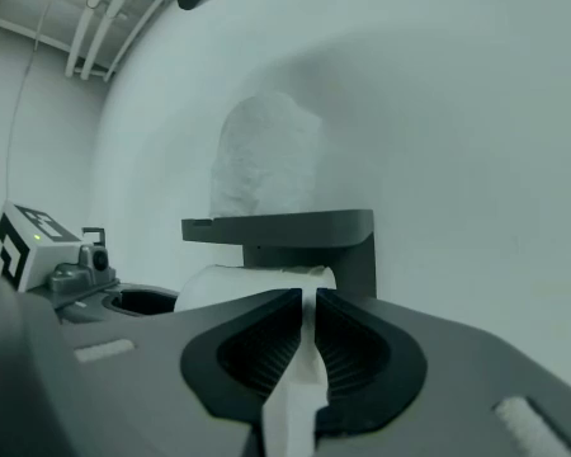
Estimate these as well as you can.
**Question:** Depth estimate for pixel (244, 36), please. Round it. Reply in plain English.
**Answer:** Roughly 0.26 metres from the viewpoint.

**Question:** Please tell me the depth of pixel (333, 32) as seen from the camera. Round it. Reply in plain English.
**Answer:** Somewhere near 0.17 metres.

**Question:** How far from the camera would you say pixel (305, 253) is? Round it. Reply in plain English.
**Answer:** 0.21 metres, roughly.

**Question:** Now find how far pixel (362, 23) is from pixel (333, 32). Round it. Reply in plain English.
**Answer:** Roughly 0.04 metres in a straight line.

**Question:** From where the camera stands, is pixel (362, 23) or pixel (135, 152) closer? Reply in plain English.
**Answer:** Pixel (362, 23) is the nearer one.

**Question:** Measure the straight-line distance from pixel (305, 253) to pixel (225, 222). Round it. Reply in plain English.
**Answer:** I get 0.10 metres.

**Question:** Range to pixel (236, 136)? Round it. Reply in plain English.
**Answer:** 0.14 metres.

**Question:** What's the depth to pixel (225, 222)? Round it. Reply in plain English.
**Answer:** Estimated at 0.14 metres.

